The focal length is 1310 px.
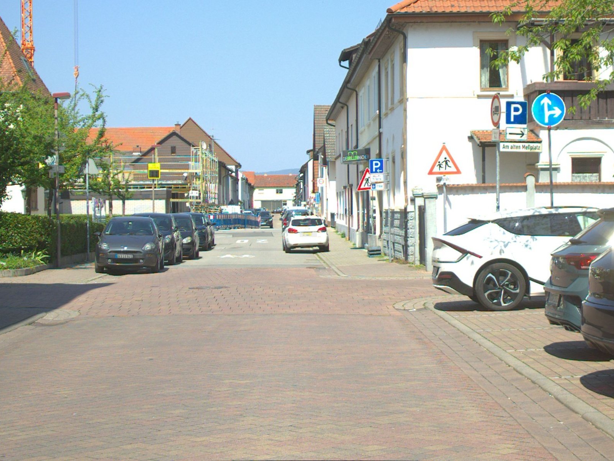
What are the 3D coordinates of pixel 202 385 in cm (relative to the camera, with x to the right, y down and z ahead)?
(-91, 133, 1143)

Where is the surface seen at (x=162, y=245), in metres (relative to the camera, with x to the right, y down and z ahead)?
(-3.78, 0.40, 34.38)

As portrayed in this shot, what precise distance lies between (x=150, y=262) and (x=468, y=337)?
1881cm

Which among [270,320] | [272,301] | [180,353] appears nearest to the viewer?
[180,353]

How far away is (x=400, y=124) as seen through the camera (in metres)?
41.8

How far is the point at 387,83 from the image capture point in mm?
46782

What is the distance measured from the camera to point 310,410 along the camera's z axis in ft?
32.8

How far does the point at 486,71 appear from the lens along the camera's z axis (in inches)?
1394

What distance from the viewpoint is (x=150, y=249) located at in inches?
1349

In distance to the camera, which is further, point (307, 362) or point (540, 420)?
point (307, 362)

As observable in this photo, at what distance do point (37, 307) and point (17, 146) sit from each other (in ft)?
46.1

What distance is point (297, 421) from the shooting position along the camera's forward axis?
31.2 feet

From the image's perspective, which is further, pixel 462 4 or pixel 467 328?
pixel 462 4

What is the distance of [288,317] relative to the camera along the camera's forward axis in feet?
63.1

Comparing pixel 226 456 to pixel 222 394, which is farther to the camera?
pixel 222 394

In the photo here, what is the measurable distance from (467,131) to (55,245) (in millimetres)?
11542

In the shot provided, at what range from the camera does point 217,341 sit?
15581 mm

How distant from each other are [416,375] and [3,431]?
4361 millimetres

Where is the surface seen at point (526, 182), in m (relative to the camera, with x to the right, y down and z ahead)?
(5.94, -1.29, 35.52)

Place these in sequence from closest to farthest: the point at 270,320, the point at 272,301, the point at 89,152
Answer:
the point at 270,320 < the point at 272,301 < the point at 89,152

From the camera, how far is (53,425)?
9462 mm

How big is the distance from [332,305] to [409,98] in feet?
59.3

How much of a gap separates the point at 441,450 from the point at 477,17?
27795 millimetres
